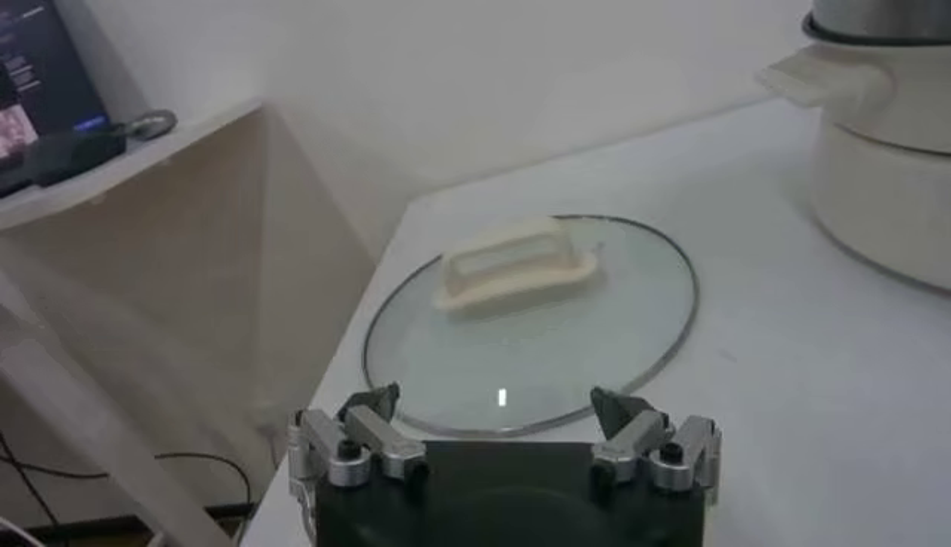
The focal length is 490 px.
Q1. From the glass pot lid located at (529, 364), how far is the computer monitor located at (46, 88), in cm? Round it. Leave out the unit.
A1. 80

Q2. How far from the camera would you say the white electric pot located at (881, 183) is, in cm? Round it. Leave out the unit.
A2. 28

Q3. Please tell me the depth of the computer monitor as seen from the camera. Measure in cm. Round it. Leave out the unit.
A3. 69

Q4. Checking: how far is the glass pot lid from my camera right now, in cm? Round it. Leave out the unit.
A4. 35

